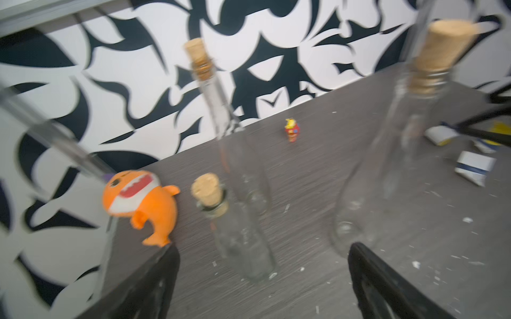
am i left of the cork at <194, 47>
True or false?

False.

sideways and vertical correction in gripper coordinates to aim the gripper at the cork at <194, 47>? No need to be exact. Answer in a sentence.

To center the cork at <194, 47> on the tool axis, the gripper moves 7 centimetres to the left and 10 centimetres up.

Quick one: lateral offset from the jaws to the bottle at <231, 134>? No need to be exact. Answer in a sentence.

The left/right gap between the gripper fingers and the bottle at <231, 134> measures 4 centimetres to the left.

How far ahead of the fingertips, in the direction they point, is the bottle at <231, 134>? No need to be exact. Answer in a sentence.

Only counting the approach direction, the bottle at <231, 134> is forward of the fingertip plane by 19 centimetres.

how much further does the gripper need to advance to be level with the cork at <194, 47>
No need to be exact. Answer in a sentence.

The forward distance from the fingertips along the tool axis to the cork at <194, 47> is 16 centimetres.

